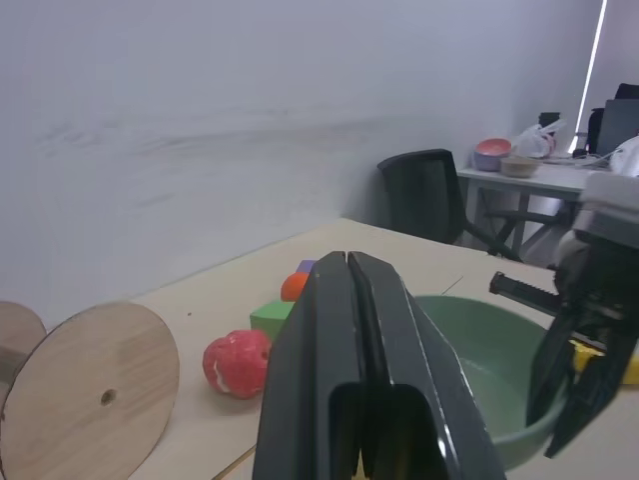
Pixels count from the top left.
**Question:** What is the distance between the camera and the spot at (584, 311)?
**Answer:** approx. 21.4 centimeters

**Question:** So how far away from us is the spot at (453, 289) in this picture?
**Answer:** approx. 66.9 centimeters

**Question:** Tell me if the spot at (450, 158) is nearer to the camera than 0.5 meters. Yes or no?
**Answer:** no

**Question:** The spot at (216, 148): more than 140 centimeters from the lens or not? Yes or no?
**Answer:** no

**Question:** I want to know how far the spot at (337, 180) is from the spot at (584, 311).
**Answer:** approx. 76.5 centimeters

